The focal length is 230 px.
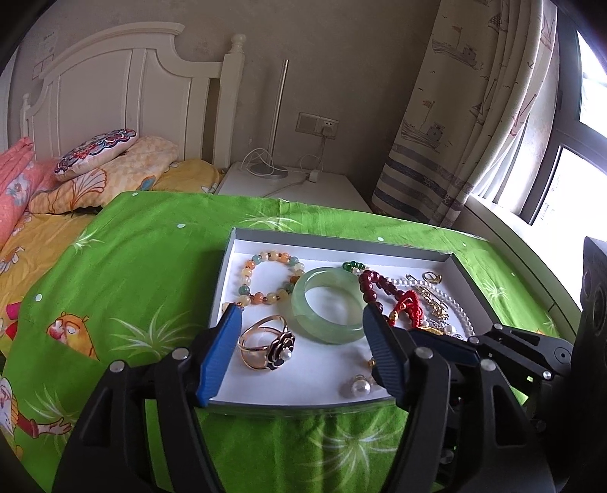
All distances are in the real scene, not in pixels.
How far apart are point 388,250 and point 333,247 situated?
0.232 feet

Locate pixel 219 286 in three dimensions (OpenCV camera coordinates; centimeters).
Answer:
(-6.3, 2.8, 16.7)

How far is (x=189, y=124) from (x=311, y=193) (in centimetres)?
59.2

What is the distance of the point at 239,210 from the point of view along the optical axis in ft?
1.039

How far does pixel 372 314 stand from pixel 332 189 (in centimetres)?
78.6

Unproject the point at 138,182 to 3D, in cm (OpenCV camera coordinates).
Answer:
(-50.8, -20.9, 57.0)

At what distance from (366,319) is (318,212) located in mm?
250

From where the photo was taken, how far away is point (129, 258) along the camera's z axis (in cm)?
19.9

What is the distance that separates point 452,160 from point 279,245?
69.6cm

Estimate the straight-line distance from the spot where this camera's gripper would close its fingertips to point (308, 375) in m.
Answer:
0.060

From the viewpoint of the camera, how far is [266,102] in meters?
0.807

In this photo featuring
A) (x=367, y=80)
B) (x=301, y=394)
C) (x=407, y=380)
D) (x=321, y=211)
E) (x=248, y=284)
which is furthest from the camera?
(x=367, y=80)

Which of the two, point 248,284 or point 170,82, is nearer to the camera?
point 248,284

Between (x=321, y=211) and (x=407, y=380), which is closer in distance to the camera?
(x=407, y=380)

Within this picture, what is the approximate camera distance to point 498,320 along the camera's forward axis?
18.9 cm

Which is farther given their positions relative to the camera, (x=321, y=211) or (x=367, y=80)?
(x=367, y=80)

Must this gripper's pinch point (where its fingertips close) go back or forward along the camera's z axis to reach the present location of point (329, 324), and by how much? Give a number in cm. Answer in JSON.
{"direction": "forward", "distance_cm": 3.9}

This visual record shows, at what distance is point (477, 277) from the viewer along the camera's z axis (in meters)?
0.308

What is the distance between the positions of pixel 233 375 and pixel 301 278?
100 mm

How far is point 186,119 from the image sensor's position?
2.502 feet

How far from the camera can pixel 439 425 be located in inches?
1.65

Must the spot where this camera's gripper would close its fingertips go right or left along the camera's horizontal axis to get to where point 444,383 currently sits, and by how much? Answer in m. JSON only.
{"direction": "right", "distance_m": 0.046}

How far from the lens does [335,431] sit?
12.0cm

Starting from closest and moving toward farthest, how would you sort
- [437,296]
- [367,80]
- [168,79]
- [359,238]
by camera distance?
[437,296] < [359,238] < [168,79] < [367,80]

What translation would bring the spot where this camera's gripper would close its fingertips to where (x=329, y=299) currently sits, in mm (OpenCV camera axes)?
(26, 12, 84)

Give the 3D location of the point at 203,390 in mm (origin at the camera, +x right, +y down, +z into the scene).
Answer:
(-34, 48, 64)

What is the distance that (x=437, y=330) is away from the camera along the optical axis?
0.616 ft
